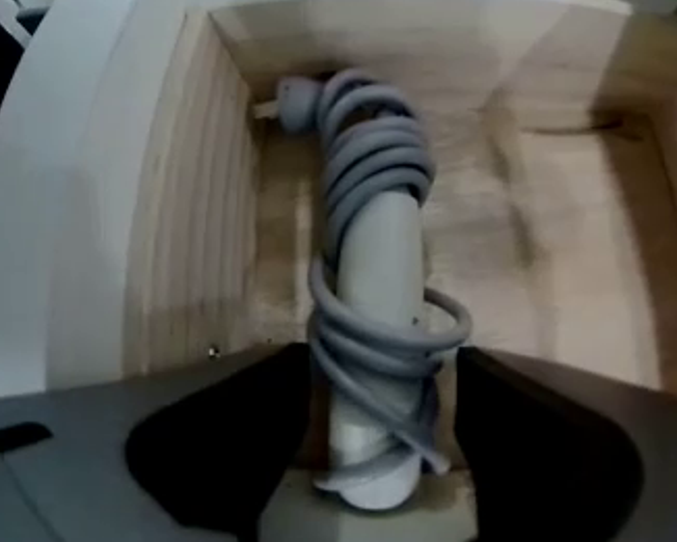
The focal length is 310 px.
For the log: distance between the grey handle located at [370, 275] and the drawer floor located at [578, 217], in millimetres? A rough figure will do.
112 millimeters
Is the grey handle located at [370, 275] or is the surface at [522, 327] the farther one from the camera?
The surface at [522, 327]
Give me the depth of the surface at [395, 104]. [millimetres] A rough figure will do.
95 millimeters
closer one? the surface at [194, 3] / the drawer floor located at [578, 217]
The surface at [194, 3]
Depth to the surface at [387, 208], please. [millimetres] A rough figure will do.
107 millimeters
